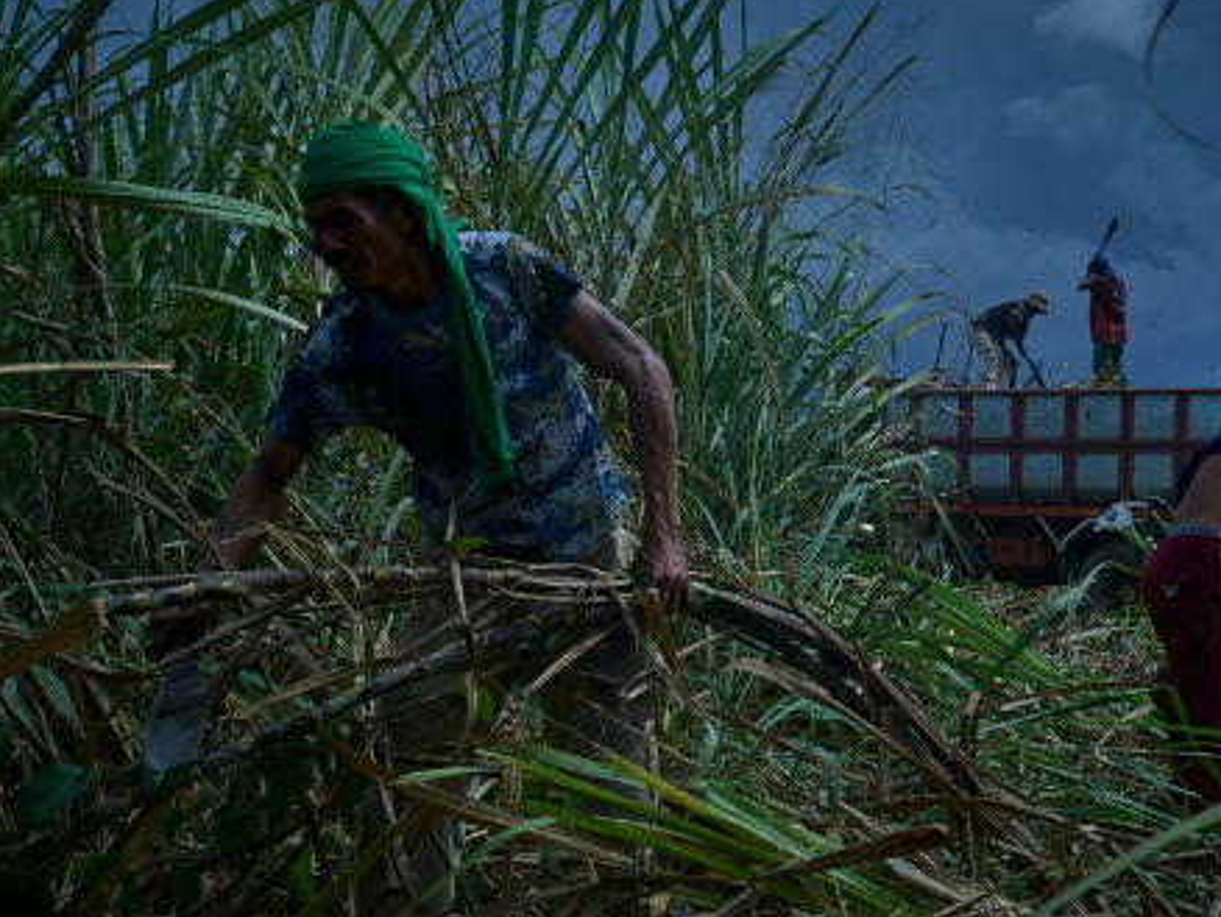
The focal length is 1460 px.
The red trousers or the blue patterned shirt located at (433, 408), which one's closer?
Answer: The blue patterned shirt.
To pick up the blue patterned shirt located at (433, 408), how wide is it across? Report lengths in feet. Roughly is fine. Spell it out.
Answer: Two feet.
